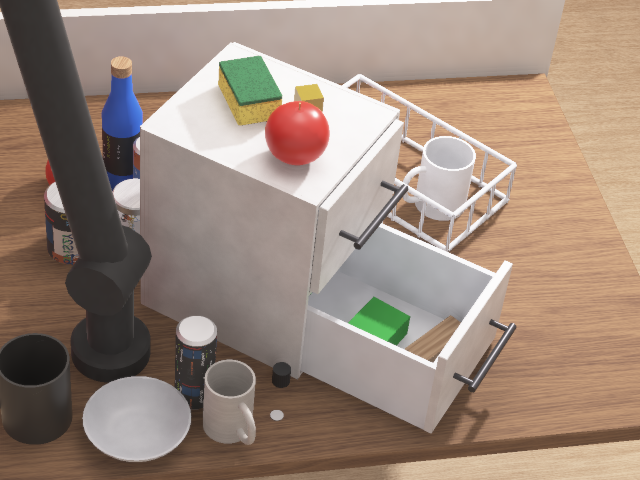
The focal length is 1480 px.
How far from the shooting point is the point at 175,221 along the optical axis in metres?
1.956

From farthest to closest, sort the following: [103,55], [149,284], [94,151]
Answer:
[103,55] > [149,284] > [94,151]

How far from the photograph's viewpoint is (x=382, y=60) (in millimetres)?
2507

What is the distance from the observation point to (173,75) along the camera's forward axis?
2.448 m

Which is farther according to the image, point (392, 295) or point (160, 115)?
point (392, 295)

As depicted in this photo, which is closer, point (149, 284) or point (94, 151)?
point (94, 151)

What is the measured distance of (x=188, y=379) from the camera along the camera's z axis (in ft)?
6.322

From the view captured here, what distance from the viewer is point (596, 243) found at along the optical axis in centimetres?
227.4

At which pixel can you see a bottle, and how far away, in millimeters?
(120, 123), 2167 millimeters

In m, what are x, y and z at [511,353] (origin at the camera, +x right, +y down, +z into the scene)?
(0.271, 0.161, 2.094)

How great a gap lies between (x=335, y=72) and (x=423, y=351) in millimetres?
651

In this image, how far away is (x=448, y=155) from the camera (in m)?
2.292

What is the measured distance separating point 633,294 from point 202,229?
680mm

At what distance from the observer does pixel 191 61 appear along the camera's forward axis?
7.989ft

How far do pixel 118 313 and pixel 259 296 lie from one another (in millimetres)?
187

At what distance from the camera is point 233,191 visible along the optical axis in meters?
1.863

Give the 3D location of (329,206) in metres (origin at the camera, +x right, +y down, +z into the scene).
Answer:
(0.012, -0.041, 1.817)

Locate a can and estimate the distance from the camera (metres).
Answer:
(194,357), 1.896 metres

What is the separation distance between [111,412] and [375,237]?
445mm
